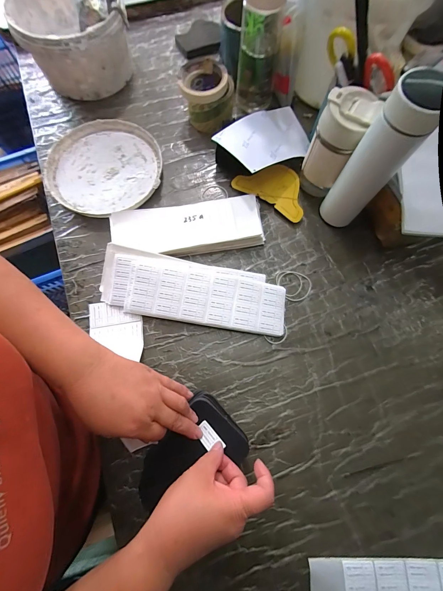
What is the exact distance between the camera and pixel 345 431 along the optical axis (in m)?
0.386

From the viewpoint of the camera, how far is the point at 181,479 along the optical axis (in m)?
0.272

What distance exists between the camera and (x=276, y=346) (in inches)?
16.66

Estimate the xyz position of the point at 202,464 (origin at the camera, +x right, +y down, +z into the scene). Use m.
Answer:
(-0.021, 0.188, 0.288)

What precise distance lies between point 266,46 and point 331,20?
4.40 inches

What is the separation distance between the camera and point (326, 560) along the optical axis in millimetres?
340

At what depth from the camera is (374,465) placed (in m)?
0.372

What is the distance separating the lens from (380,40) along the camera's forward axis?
0.398 m

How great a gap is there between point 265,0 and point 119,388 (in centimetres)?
57.8

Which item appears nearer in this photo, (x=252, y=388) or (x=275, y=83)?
(x=252, y=388)

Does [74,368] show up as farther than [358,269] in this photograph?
No

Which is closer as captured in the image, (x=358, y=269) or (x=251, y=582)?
(x=251, y=582)

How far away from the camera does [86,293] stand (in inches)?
17.36

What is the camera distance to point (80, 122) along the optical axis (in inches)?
21.00

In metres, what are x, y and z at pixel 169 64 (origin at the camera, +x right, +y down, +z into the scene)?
(-0.118, -0.527, 0.589)

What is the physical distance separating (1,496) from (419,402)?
1.648 ft

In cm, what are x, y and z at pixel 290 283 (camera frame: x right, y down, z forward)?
(12.1, -2.1, 45.1)

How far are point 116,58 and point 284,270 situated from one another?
52.5 cm

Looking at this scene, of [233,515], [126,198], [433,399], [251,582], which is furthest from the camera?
[126,198]

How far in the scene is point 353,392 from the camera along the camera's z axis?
0.402m

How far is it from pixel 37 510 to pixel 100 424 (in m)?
0.077

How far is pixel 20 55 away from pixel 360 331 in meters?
0.908

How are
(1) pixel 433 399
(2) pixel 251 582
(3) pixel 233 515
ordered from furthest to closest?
1. (1) pixel 433 399
2. (2) pixel 251 582
3. (3) pixel 233 515
